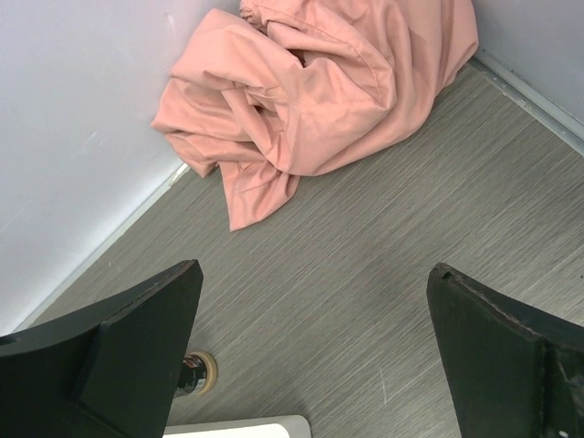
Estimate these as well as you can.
**Question:** What's the along-axis gap between the gripper tips and the pink cloth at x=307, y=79, in inches? Round it.
**Answer:** 8 inches

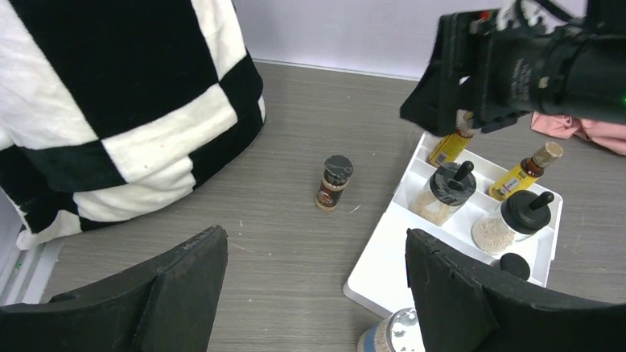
**Question:** What's the along-axis gap between the gripper tips and the black-lidded jar at x=339, y=171, in inches? Round it.
**Answer:** 10 inches

